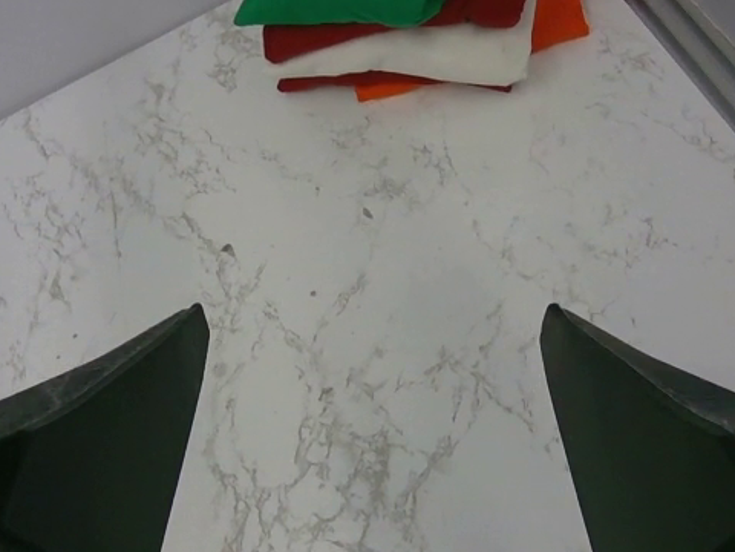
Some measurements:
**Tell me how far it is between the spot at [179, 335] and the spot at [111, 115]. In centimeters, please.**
Approximately 60.4 centimeters.

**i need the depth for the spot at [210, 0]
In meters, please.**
Approximately 0.664 meters.

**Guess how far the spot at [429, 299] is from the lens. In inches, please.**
Approximately 17.8 inches.

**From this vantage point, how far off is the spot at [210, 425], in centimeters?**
Approximately 47.2 centimeters.

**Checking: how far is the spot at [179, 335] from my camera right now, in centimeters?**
Approximately 13.3 centimeters.

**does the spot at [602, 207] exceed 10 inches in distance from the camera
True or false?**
True.

